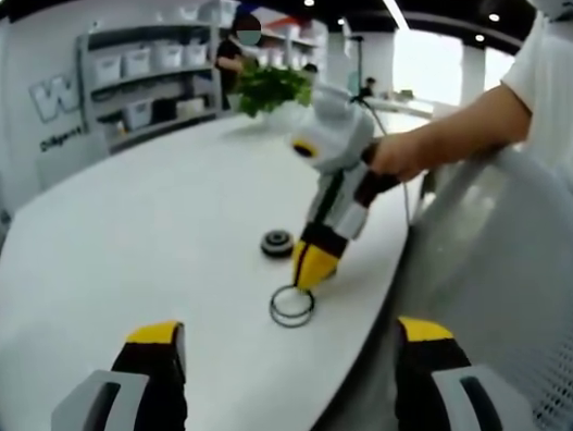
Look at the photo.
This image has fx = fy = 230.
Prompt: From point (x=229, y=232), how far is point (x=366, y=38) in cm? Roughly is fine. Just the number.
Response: 569

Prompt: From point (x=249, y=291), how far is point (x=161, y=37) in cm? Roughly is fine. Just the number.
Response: 289

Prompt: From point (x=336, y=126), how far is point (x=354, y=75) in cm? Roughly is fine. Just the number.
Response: 213

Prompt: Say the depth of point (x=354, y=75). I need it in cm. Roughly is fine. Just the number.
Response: 182

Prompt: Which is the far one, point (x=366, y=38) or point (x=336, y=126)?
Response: point (x=366, y=38)

